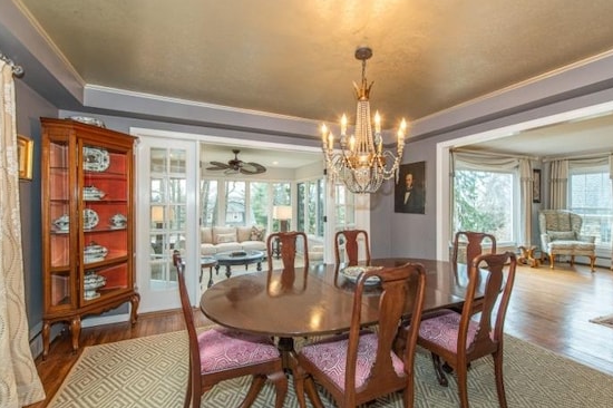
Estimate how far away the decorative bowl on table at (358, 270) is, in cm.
233.6
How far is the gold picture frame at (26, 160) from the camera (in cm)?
246.3
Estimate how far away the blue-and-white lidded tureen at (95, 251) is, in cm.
289.1
